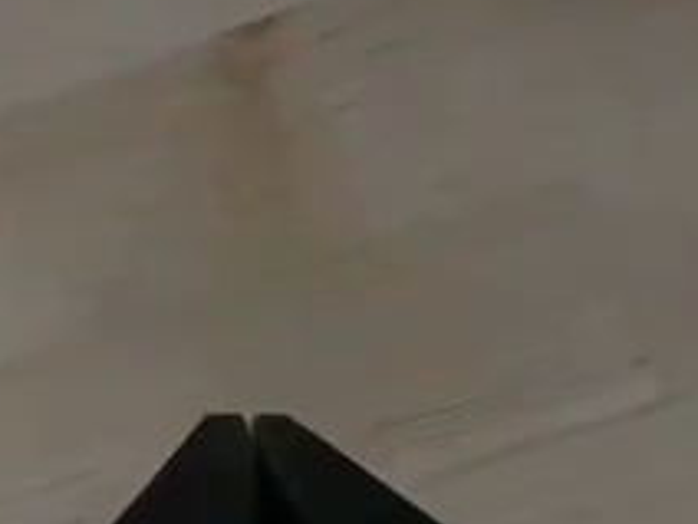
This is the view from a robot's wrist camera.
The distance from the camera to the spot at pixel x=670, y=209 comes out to 21 centimetres.
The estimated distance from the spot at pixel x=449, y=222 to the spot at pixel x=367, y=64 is 3 centimetres.
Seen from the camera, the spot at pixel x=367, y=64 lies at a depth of 21 centimetres.
